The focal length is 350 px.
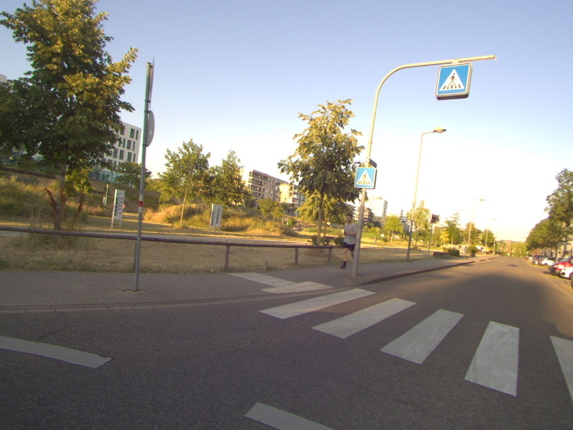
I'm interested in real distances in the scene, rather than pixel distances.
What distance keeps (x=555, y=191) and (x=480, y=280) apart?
21.7 metres

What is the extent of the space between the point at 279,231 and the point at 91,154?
27.6m

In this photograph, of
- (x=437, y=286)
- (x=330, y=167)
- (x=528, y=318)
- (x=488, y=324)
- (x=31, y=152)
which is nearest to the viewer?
(x=488, y=324)

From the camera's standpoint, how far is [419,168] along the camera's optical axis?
20133 mm

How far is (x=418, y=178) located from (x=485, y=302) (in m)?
11.3

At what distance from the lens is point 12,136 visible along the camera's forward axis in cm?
869

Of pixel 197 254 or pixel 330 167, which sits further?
pixel 330 167

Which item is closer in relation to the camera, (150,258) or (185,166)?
(150,258)

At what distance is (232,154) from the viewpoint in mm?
37212

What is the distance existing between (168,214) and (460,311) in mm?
36068

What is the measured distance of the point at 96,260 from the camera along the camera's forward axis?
28.5 feet

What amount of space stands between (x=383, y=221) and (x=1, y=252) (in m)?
70.0

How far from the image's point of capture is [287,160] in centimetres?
1457

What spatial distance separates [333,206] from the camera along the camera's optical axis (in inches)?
1077

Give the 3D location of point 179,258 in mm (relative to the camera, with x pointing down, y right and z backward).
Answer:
(1338, -3384, -11274)

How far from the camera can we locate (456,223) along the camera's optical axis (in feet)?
218

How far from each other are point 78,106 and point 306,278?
7.33m

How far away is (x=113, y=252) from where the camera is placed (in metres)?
11.2

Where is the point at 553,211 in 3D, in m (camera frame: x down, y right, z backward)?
(-0.33, 24.57, -32.02)

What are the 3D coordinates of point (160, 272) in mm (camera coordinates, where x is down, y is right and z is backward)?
(1259, -2827, -8011)

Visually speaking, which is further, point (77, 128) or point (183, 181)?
point (183, 181)

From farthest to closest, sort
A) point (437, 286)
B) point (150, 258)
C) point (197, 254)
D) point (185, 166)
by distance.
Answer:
1. point (185, 166)
2. point (197, 254)
3. point (437, 286)
4. point (150, 258)

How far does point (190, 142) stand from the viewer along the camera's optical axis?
27345 mm
